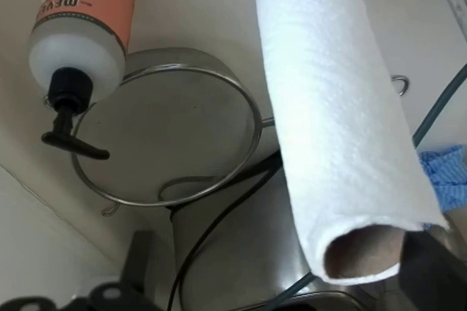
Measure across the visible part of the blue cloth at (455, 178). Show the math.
Physical size ≈ 7.0 cm
Edge pixels: (442, 149), (466, 203)
Apparent size = √((466 - 442)² + (203 - 149)²) = 59 px
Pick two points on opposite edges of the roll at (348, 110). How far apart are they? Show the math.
Physical size ≈ 5.4 cm
Edge pixels: (277, 137), (396, 93)
Apparent size = √((396 - 277)² + (137 - 93)²) = 127 px
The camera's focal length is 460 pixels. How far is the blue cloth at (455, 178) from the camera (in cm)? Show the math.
Depth = focal length · physical size / apparent size = 460 · 7.0 / 59 = 54.6 cm
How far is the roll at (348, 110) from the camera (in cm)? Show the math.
Depth = focal length · physical size / apparent size = 460 · 5.4 / 127 = 19.6 cm
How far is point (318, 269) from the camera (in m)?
0.188
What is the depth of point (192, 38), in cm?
41.4
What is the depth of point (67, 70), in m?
0.291
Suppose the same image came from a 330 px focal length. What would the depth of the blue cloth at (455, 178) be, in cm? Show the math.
Depth = focal length · physical size / apparent size = 330 · 7.0 / 59 = 39.2 cm
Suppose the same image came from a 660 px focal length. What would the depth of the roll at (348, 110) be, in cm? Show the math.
Depth = focal length · physical size / apparent size = 660 · 5.4 / 127 = 28.1 cm
